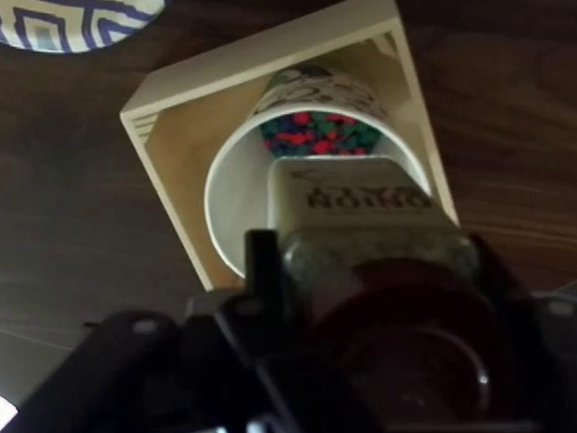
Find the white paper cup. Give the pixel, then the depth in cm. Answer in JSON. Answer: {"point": [239, 205], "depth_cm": 28.0}
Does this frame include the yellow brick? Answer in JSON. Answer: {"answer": false}
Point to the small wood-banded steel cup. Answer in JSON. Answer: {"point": null}
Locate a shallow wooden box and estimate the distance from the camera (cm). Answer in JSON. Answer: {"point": [270, 55], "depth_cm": 29.7}
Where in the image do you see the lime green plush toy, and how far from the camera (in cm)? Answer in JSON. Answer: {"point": null, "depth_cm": null}
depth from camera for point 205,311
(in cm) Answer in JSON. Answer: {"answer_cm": 13.4}
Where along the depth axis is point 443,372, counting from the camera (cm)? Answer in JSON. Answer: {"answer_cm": 12.6}
